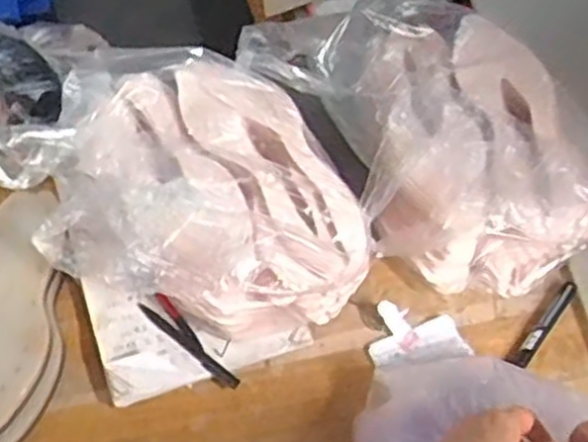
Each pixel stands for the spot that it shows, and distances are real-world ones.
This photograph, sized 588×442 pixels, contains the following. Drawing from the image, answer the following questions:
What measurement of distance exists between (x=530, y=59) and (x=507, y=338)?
0.29 metres

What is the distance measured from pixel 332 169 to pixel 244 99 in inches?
4.54

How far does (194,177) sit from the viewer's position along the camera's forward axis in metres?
0.73

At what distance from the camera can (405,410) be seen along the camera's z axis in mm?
671

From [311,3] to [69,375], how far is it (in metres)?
0.93

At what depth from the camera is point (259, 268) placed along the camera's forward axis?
2.280 feet

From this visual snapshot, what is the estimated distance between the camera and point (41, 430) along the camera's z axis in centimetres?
72.6

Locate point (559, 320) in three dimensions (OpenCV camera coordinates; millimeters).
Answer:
(263, 99, 783)

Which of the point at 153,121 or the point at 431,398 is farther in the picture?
the point at 153,121

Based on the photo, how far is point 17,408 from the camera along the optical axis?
2.339 ft

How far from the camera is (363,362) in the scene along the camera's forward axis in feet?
2.52

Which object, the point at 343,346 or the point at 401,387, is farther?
the point at 343,346

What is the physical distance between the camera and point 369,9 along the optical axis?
857mm

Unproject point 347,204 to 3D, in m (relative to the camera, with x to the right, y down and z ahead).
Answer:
(0.050, -0.016, 0.727)

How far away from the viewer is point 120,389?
72.1 centimetres

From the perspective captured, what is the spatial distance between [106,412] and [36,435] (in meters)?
0.07

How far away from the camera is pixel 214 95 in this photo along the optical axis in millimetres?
779

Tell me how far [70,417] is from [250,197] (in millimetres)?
274

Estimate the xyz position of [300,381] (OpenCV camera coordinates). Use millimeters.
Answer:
(6, 157, 758)

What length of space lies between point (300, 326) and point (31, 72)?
40.53 inches
